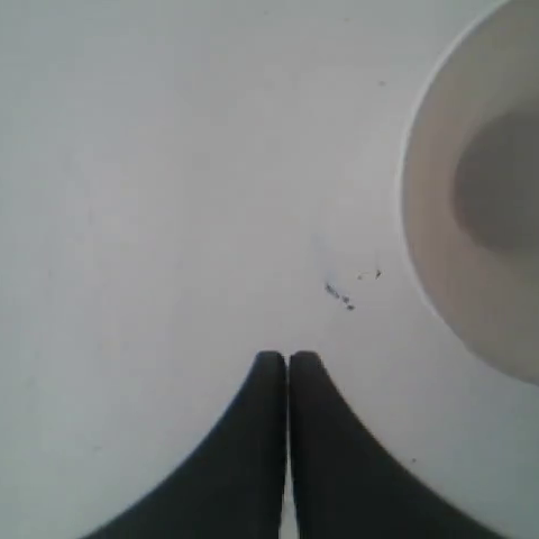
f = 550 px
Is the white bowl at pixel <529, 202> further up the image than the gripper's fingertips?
Yes.
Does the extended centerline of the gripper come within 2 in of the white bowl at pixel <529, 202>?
No
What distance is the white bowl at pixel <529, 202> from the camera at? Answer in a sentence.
I'd say 8.3 in.
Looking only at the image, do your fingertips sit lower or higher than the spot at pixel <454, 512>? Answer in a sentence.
In the image, the fingertips appear higher than the spot at pixel <454, 512>.
